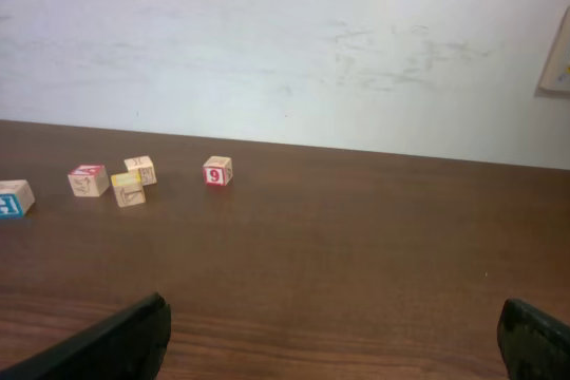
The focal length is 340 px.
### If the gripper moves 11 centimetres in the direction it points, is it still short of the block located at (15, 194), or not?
yes

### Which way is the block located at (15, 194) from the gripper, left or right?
left

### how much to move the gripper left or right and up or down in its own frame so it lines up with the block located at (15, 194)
left 35.0 centimetres / down 8.9 centimetres

